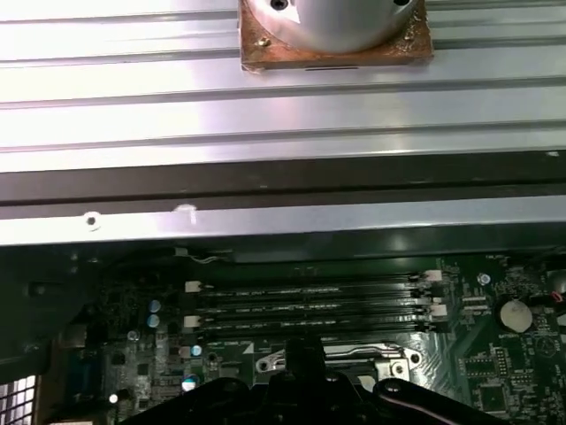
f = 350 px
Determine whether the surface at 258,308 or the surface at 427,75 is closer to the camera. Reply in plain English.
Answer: The closer one is the surface at 258,308.
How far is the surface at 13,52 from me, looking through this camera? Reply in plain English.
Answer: It's 0.289 m away.
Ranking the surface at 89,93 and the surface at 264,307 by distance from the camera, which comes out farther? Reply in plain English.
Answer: Probably the surface at 89,93.
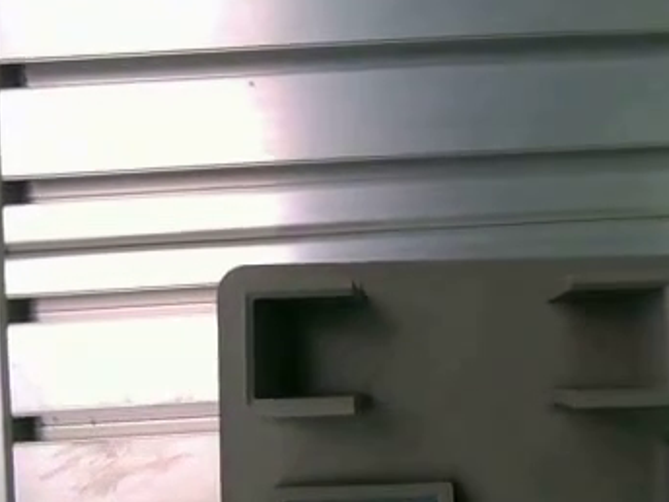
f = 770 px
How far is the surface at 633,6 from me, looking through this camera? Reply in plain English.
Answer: It's 0.265 m away.
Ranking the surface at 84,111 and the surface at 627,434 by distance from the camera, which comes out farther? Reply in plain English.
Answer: Probably the surface at 84,111.
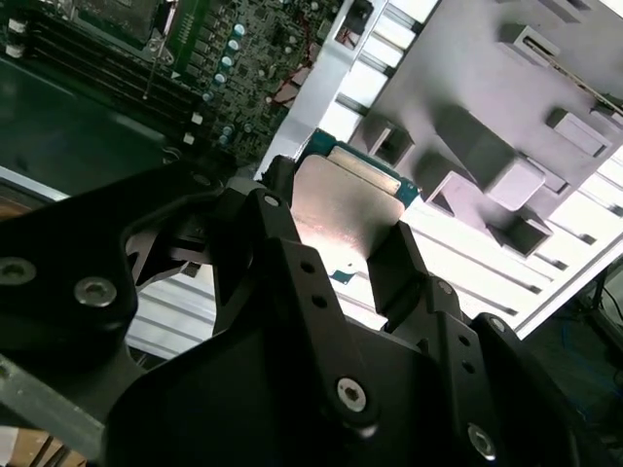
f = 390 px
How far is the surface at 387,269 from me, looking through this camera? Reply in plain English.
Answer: It's 0.142 m away.
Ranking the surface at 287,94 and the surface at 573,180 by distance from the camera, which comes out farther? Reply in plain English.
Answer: Probably the surface at 573,180.
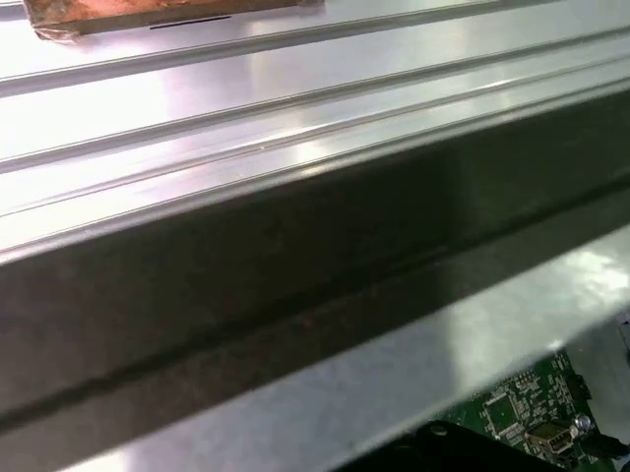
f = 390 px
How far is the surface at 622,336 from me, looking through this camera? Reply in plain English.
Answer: It's 0.234 m away.
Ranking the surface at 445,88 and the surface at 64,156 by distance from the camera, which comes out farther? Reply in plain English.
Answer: Probably the surface at 445,88.
